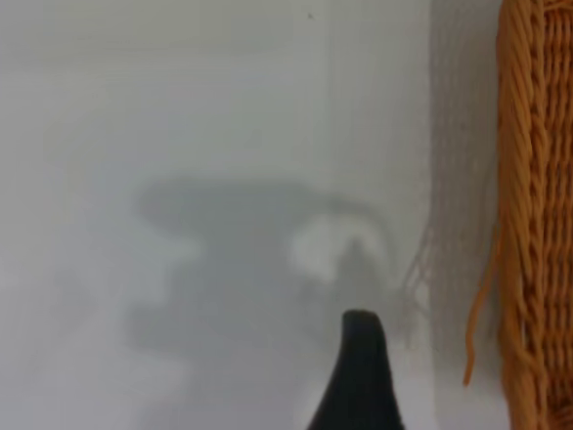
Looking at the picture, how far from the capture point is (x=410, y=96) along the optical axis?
358mm

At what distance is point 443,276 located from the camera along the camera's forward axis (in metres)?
0.352

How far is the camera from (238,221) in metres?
0.349

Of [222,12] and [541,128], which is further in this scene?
[222,12]

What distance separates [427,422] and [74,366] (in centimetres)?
20.3

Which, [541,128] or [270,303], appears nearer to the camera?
[541,128]

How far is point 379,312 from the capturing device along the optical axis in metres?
0.349

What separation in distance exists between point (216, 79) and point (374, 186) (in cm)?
11.2

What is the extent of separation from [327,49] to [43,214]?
190 mm

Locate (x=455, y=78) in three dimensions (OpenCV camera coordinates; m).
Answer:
(0.101, -0.082, 0.360)

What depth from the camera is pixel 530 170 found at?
0.262 metres

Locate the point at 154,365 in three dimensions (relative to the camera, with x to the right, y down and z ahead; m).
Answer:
(-0.075, 0.085, 0.342)

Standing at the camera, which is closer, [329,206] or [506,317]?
[506,317]

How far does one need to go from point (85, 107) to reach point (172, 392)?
17.1 cm

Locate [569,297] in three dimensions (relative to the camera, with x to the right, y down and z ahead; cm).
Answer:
(16.1, 4.7, 34.1)

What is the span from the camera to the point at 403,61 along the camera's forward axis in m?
0.359

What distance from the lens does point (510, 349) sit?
0.259 meters

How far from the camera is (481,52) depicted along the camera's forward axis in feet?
1.186

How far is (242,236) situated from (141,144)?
7.9cm

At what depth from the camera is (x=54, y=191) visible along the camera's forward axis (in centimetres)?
34.7

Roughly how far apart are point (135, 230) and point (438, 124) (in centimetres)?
18.9
